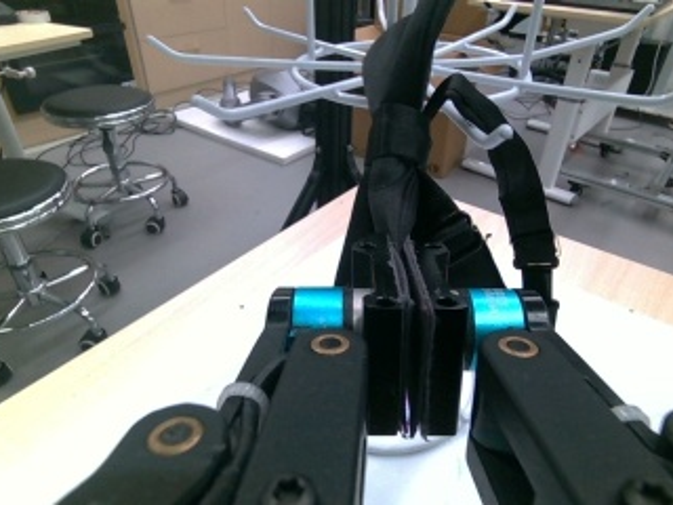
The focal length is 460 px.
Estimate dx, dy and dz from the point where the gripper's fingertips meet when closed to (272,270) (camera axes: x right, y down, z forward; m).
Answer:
(-0.075, 0.010, 0.333)

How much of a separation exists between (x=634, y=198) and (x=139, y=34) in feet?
8.24

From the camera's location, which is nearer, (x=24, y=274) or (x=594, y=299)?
(x=594, y=299)

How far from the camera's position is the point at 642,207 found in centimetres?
183.7

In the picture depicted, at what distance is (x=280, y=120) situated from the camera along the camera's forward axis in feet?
7.60

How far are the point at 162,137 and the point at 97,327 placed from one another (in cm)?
142.8

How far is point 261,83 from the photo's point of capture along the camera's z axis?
7.544 ft

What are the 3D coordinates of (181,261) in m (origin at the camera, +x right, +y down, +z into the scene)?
(-0.497, 0.030, 1.489)

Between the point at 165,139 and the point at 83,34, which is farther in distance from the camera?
the point at 165,139

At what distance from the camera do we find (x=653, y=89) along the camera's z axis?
8.757 ft

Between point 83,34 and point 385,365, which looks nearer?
point 385,365

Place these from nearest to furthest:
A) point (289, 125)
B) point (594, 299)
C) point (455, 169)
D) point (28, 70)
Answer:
point (594, 299)
point (28, 70)
point (455, 169)
point (289, 125)

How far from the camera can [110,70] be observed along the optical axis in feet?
7.85

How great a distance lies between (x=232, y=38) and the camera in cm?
286.2

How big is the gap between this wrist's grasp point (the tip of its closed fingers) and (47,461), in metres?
0.26

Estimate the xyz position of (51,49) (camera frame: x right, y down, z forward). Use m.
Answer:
(-0.748, -0.534, 1.216)

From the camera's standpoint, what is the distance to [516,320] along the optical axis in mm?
81

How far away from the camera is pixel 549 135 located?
1.78m

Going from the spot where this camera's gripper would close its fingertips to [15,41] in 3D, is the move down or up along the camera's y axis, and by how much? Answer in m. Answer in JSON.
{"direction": "up", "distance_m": 0.535}

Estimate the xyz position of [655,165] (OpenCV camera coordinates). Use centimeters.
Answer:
(152.7, -41.8, 212.1)

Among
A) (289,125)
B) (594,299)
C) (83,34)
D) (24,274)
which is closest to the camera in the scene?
(594,299)

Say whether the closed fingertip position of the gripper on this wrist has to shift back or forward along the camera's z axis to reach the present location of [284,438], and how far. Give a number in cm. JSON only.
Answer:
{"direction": "back", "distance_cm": 6.0}

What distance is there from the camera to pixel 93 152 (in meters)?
2.13

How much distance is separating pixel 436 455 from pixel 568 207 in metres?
1.83

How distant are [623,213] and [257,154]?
1600 millimetres

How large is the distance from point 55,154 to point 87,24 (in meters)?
0.66

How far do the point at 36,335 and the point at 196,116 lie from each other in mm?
1629
